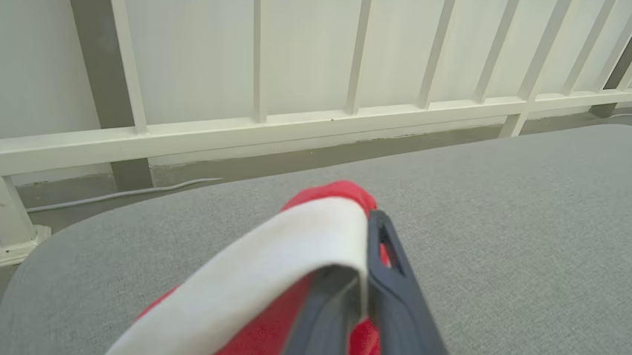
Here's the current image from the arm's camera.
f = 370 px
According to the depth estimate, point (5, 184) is 0.550 metres from the camera.
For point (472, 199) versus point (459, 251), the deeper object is point (472, 199).
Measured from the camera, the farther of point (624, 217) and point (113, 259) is point (624, 217).
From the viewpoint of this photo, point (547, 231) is 0.301 metres away.
